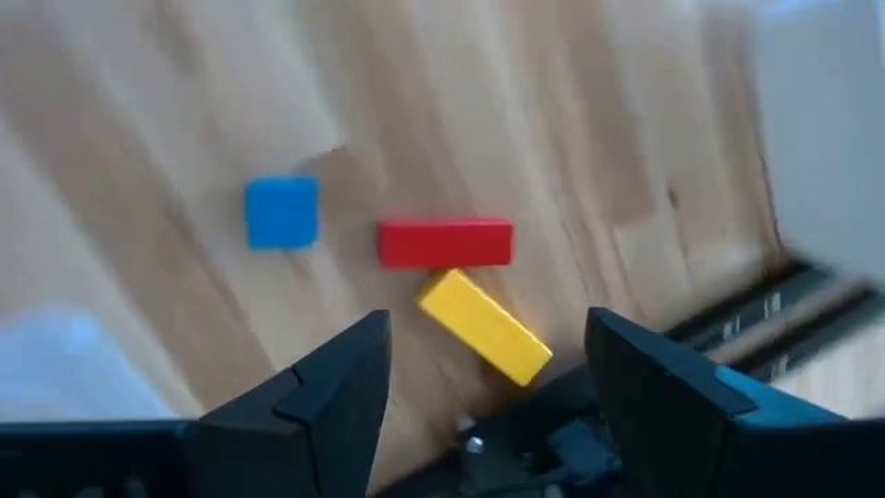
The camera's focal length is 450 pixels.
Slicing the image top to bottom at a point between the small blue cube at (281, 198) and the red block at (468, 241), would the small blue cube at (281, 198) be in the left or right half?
Left
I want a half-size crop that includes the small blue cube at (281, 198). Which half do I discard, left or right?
Right
